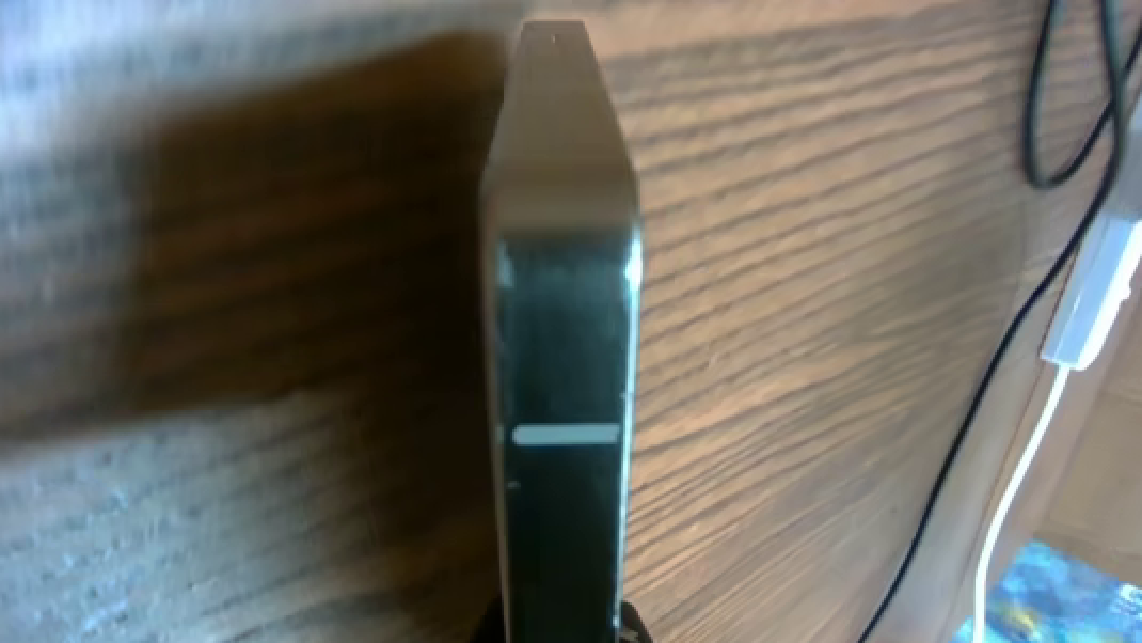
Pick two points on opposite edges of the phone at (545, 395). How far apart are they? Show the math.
Real size ≈ 1.0 cm
Edge pixels: (489, 395), (632, 395)
Apparent size = 632 − 489 = 143 px
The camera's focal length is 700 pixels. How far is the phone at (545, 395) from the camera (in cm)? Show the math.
Depth = focal length × real size ÷ apparent size = 700 × 1.0 ÷ 143 = 4.9 cm
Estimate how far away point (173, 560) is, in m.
0.10
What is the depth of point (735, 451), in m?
0.21
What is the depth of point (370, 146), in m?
0.10
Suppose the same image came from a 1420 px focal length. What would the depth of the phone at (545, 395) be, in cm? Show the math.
Depth = focal length × real size ÷ apparent size = 1420 × 1.0 ÷ 143 = 9.9 cm
